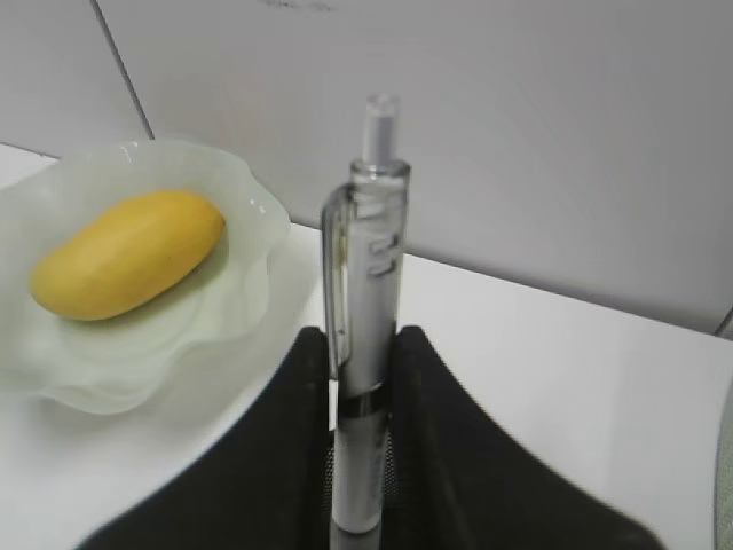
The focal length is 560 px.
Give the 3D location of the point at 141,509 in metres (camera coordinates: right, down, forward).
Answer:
(-0.025, 0.028, 0.062)

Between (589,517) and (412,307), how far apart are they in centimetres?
28.5

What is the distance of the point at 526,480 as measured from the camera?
6.8cm

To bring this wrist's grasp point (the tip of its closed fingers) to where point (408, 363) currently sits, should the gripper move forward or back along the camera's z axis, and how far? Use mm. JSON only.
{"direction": "back", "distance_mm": 21}

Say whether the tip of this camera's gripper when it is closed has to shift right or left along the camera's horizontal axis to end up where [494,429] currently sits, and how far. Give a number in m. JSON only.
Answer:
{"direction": "right", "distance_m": 0.019}

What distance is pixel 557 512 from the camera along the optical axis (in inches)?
2.39

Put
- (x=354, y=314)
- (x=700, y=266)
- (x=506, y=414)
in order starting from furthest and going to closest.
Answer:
1. (x=700, y=266)
2. (x=506, y=414)
3. (x=354, y=314)

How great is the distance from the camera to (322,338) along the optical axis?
112mm

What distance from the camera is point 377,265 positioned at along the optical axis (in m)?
0.10

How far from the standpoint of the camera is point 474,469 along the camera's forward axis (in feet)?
0.23

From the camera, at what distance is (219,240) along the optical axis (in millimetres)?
387

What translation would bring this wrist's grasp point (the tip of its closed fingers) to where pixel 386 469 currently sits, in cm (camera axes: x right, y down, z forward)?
(0.5, 2.2, 0.2)

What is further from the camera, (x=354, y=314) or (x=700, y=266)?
(x=700, y=266)

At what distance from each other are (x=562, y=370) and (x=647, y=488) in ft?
0.22

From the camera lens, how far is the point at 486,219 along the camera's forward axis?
1.158ft

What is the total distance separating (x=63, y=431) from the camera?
12.13 inches

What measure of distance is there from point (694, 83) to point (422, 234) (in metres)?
0.18

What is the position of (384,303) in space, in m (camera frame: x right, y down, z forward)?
(0.003, 0.009, 0.100)

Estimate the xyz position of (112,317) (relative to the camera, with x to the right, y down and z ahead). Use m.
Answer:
(-0.160, 0.040, 0.354)

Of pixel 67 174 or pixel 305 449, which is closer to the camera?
pixel 305 449

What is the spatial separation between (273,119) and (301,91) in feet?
0.12

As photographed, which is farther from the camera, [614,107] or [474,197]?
[474,197]

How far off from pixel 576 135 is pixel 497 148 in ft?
0.14

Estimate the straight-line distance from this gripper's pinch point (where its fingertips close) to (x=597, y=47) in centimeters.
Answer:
20.0

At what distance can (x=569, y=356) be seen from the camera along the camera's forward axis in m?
0.31

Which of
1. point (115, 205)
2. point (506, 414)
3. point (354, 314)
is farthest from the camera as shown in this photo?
point (115, 205)

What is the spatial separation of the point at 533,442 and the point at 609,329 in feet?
0.28
